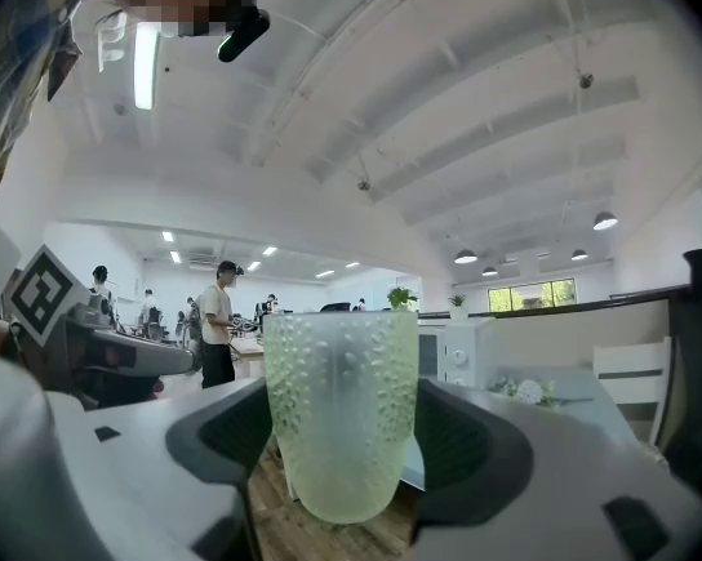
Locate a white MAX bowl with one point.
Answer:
This image doesn't seem to have a white MAX bowl in it.
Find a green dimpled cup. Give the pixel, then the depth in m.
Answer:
(342, 413), 0.066 meters
